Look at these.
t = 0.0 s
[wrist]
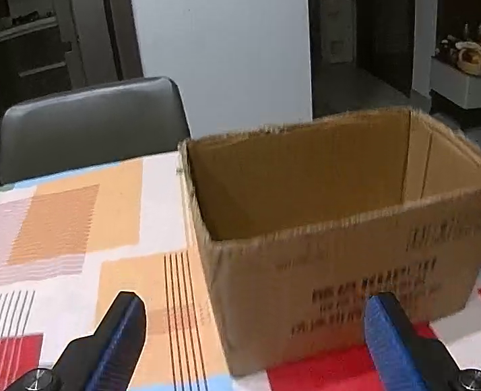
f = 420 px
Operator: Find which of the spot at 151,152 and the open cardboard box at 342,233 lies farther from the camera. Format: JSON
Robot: {"value": "spot at 151,152"}
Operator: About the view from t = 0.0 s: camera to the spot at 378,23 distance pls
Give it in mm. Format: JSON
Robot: {"value_mm": 3003}
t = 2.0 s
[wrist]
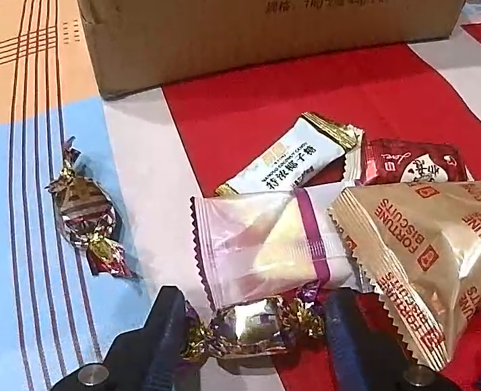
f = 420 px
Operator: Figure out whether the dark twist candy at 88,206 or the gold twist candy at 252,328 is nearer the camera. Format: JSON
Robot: {"value": "gold twist candy"}
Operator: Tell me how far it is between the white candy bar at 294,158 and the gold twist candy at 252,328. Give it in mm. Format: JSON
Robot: {"value_mm": 69}
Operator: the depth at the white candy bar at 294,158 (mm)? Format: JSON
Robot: {"value_mm": 157}
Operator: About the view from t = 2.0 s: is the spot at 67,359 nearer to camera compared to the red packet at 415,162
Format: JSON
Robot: {"value": true}
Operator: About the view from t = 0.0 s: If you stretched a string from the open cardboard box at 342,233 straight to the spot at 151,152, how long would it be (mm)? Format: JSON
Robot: {"value_mm": 535}
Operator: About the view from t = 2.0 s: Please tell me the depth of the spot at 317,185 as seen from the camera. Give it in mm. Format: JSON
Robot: {"value_mm": 159}
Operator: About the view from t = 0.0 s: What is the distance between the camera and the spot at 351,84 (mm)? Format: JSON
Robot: {"value_mm": 3021}
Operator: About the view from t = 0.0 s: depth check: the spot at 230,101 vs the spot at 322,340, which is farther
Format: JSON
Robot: {"value": "spot at 230,101"}
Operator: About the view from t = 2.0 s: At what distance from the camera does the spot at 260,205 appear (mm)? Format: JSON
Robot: {"value_mm": 146}
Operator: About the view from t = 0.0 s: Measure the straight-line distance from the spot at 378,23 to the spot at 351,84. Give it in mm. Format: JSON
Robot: {"value_mm": 597}
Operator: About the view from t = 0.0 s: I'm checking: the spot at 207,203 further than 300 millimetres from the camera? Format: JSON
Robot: {"value": true}
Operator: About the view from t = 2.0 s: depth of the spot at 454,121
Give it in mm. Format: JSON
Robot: {"value_mm": 196}
